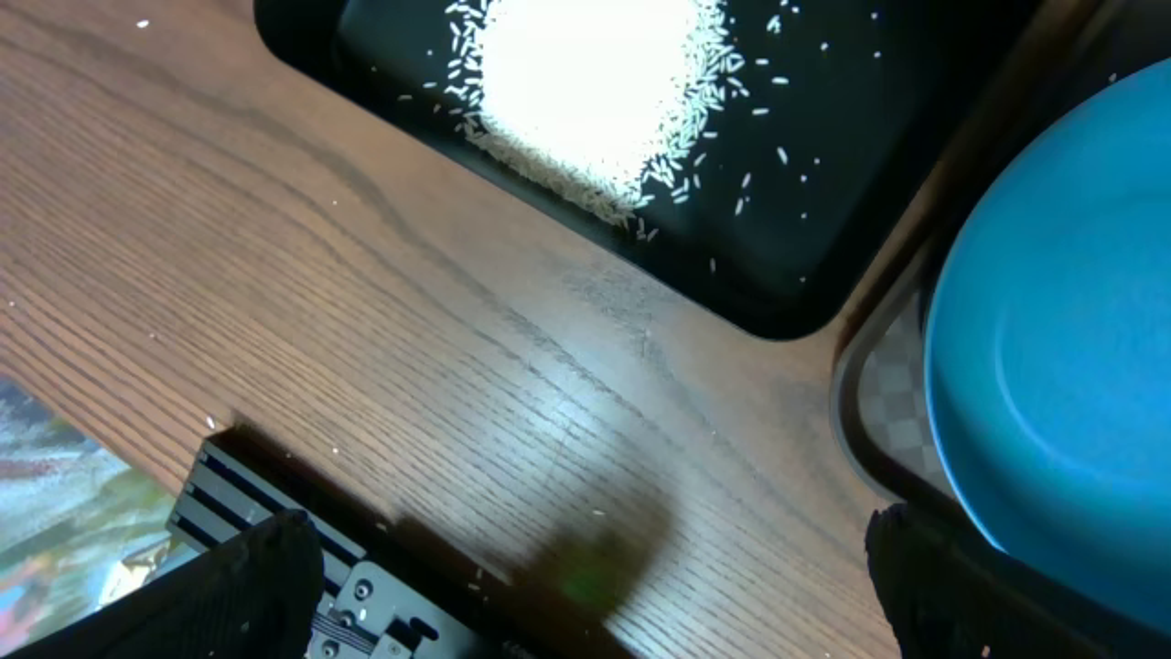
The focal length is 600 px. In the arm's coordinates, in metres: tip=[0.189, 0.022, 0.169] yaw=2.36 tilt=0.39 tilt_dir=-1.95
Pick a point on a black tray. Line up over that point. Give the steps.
Black tray: at (868, 110)
Going straight down, the gripper lands at: (652, 367)
Error right in the image: about 0.087 m
Error up in the image: about 0.110 m
Image right, in the arm's axes = (cos(yaw), sin(yaw)) = (cos(2.36), sin(2.36)) = (-0.710, 0.704)
Image up, in the arm's axes = (-sin(yaw), cos(yaw)) = (-0.704, -0.710)
Move = error right * image right + error up * image up = 0.087 * (-0.710, 0.704) + 0.110 * (-0.704, -0.710) = (-0.139, -0.017) m
Goal = tip + move = (0.189, 0.022) + (-0.139, -0.017) = (0.050, 0.005) m
Length of the move = sqrt((-0.139)^2 + (-0.017)^2) = 0.140 m
Already lined up (within 0.02 m)? 0.140 >= 0.02, so no
